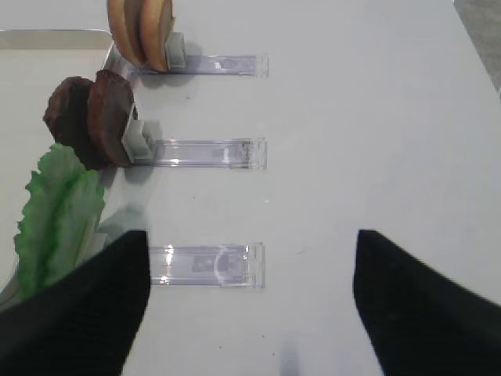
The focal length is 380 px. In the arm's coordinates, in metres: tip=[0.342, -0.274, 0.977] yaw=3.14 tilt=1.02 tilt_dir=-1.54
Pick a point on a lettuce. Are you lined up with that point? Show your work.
Lettuce: pixel (59, 211)
Where the gripper would land, going straight down: (260, 369)
Offset right in the image ≈ -0.124 m
Offset up in the image ≈ 0.074 m
Image right, in the arm's axes = (cos(yaw), sin(yaw)) = (cos(3.14), sin(3.14)) = (-1.000, 0.002)
Image up, in the arm's axes = (-sin(yaw), cos(yaw)) = (-0.002, -1.000)
Move = offset right × image right + offset up × image up = -0.124 × (-1.000, 0.002) + 0.074 × (-0.002, -1.000) = (0.124, -0.074) m
Target = tip + move = (0.342, -0.274) + (0.124, -0.074) = (0.466, -0.348) m
Length of the move = √(0.124² + (-0.074)²) = 0.144 m
Lined up (within 0.02 m)? 0.144 ≥ 0.02, so no
